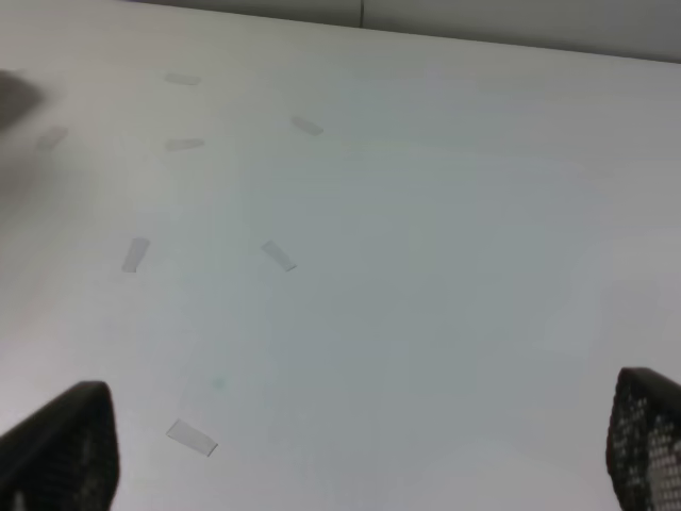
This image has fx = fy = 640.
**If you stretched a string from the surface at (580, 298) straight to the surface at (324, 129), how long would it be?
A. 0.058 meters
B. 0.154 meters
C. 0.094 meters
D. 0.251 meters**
D. 0.251 meters

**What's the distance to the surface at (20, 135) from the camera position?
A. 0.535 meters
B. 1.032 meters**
A. 0.535 meters

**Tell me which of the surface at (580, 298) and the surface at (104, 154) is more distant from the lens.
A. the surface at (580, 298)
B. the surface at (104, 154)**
B. the surface at (104, 154)

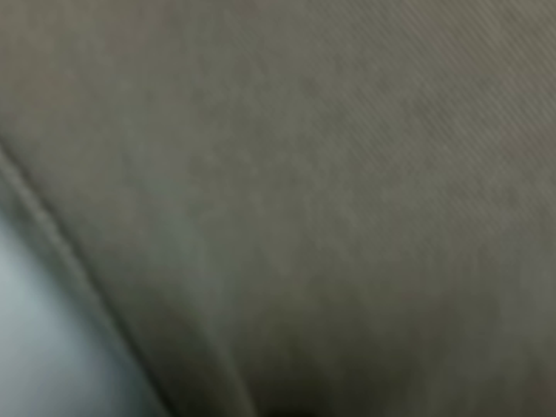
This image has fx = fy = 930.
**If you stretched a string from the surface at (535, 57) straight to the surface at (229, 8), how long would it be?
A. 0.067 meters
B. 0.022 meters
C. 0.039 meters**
C. 0.039 meters

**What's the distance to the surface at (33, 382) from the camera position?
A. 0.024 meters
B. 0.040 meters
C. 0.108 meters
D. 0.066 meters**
C. 0.108 meters

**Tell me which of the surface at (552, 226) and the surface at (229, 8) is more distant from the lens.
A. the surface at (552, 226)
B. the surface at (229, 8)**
A. the surface at (552, 226)

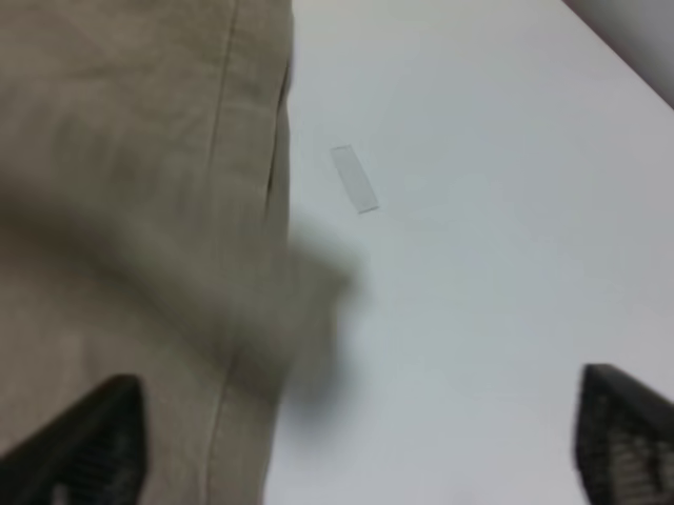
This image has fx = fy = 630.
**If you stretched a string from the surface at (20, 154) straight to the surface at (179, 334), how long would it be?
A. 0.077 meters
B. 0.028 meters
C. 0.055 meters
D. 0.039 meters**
A. 0.077 meters

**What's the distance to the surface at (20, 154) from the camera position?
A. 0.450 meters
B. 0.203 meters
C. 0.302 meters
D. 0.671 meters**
B. 0.203 meters

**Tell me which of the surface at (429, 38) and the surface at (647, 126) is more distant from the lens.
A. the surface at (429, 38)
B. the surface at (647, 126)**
B. the surface at (647, 126)

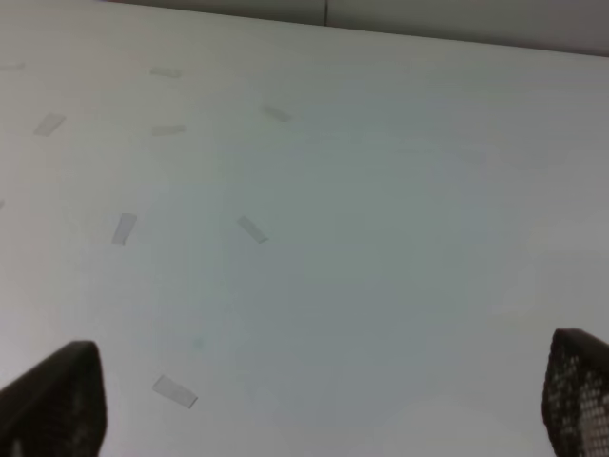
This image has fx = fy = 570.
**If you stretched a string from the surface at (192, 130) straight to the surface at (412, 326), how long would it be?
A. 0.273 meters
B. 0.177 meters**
A. 0.273 meters

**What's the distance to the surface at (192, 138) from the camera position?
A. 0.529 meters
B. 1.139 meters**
A. 0.529 meters

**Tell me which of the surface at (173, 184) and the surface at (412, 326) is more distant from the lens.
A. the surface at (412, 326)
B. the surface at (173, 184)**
B. the surface at (173, 184)

